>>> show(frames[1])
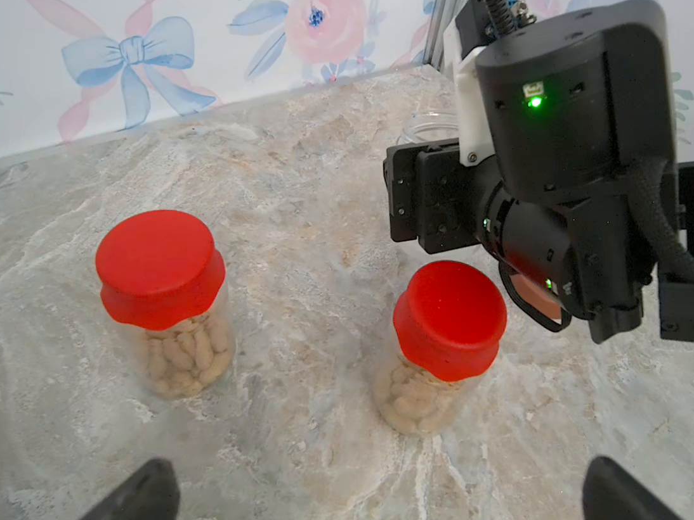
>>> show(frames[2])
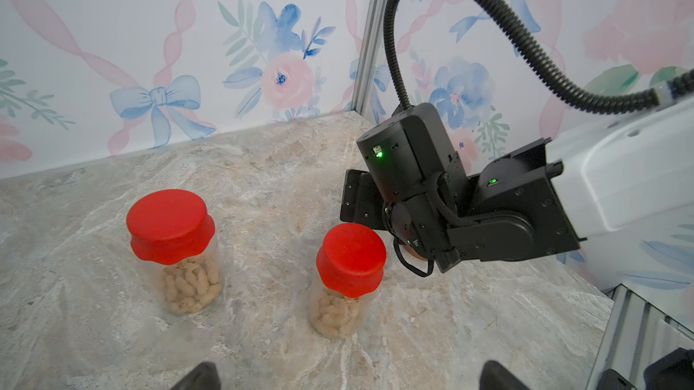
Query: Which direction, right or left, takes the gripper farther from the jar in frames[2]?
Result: right
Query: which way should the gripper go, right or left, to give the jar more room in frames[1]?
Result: right
